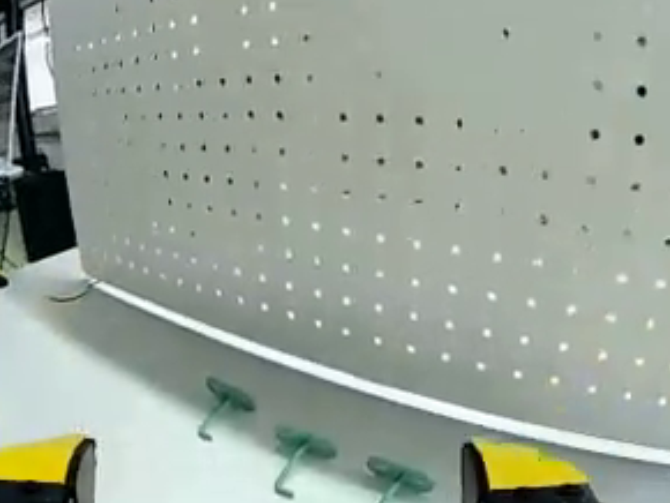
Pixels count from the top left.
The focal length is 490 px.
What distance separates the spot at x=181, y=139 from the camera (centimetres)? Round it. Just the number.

38

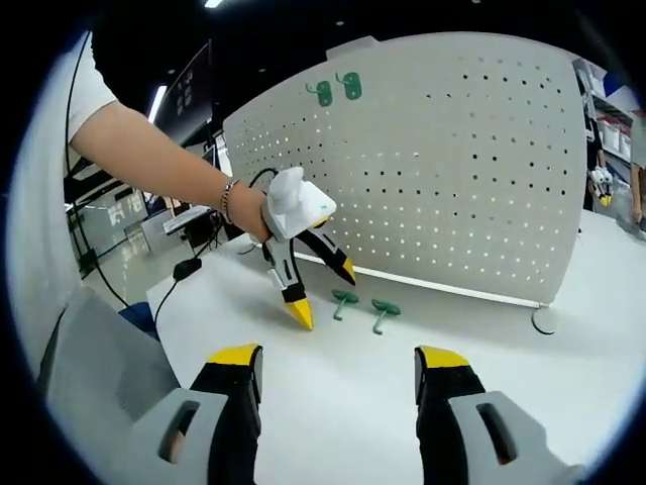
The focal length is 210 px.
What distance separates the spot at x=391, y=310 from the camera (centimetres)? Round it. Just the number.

28

